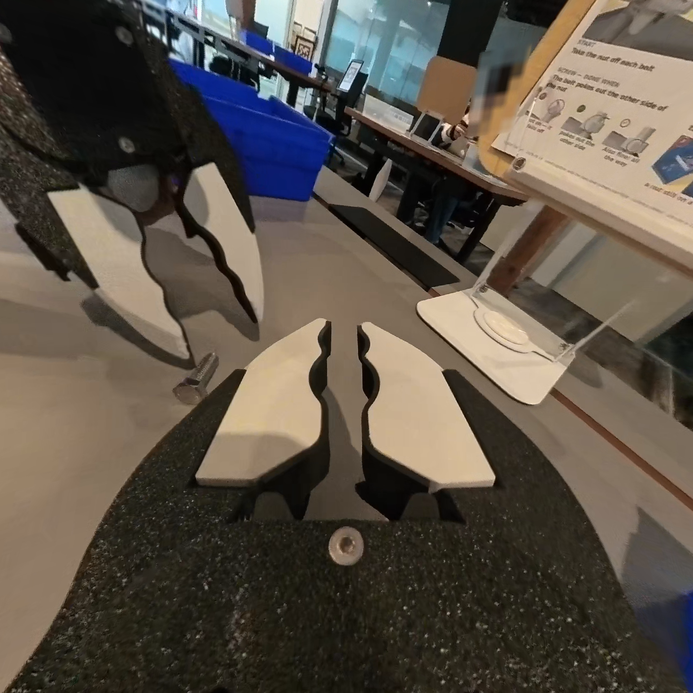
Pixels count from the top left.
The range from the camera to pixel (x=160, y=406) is 0.167 meters.
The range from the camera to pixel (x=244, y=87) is 0.491 meters.
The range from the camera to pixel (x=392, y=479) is 0.069 meters.
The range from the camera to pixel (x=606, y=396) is 0.360 meters.
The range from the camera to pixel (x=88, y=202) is 0.128 meters.
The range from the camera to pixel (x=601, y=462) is 0.266 meters.
